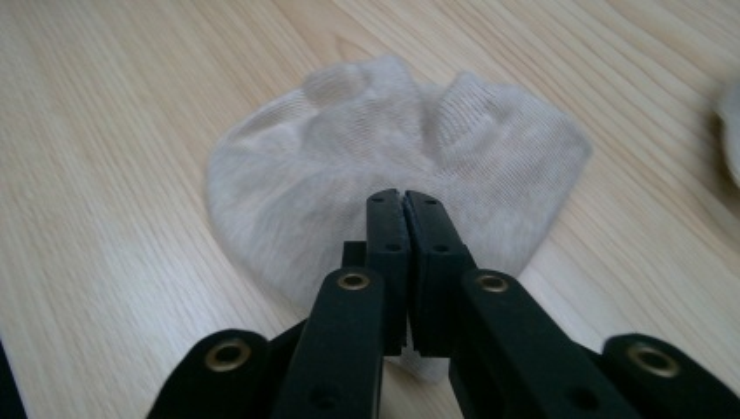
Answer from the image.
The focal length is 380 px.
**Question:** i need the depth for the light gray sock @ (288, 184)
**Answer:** Approx. 4.9 inches.

